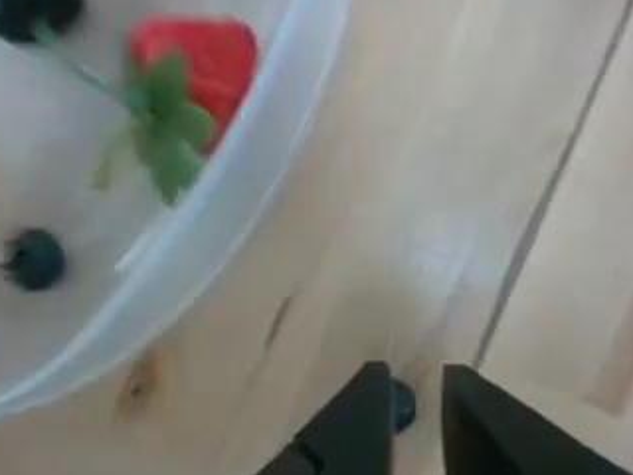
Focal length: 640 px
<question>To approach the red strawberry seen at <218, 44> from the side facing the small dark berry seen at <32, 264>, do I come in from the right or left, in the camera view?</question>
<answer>left</answer>
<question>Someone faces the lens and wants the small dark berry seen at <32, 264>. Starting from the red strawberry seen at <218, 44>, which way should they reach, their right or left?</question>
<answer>right</answer>
